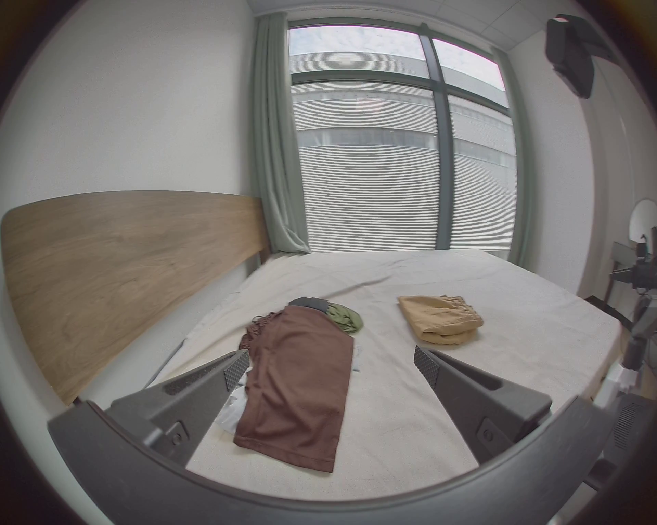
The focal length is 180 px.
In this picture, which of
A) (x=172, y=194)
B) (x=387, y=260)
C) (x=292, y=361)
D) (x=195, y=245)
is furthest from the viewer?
(x=387, y=260)

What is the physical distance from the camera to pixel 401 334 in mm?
499

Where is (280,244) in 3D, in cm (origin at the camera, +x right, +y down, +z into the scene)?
(-38.0, -14.7, 136.7)

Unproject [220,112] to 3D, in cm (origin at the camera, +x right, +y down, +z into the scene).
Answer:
(-62.3, -87.2, 73.1)

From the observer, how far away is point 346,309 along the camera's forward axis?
1.931 feet

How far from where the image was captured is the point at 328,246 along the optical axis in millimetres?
1505

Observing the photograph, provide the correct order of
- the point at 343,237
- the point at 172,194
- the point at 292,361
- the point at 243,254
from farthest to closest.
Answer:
the point at 343,237
the point at 243,254
the point at 172,194
the point at 292,361

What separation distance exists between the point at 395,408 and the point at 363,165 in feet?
5.065

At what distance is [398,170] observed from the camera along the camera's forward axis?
1.367m

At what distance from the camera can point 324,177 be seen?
136.3cm

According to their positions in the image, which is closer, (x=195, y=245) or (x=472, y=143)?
(x=195, y=245)

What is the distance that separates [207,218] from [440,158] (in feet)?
6.140

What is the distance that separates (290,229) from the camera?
1.363 metres

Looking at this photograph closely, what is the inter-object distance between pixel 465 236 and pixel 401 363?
1667 mm

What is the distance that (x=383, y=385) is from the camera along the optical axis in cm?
34.1

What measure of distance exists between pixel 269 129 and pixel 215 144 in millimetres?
556

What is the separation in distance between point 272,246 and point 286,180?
53.0 cm

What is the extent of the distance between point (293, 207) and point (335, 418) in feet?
4.315

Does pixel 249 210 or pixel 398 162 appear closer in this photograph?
pixel 249 210

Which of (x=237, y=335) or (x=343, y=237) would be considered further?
(x=343, y=237)

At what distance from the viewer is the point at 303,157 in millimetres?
1313

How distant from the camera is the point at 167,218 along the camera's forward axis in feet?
1.517

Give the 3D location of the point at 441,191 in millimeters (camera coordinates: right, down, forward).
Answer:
(1047, -665, 1397)
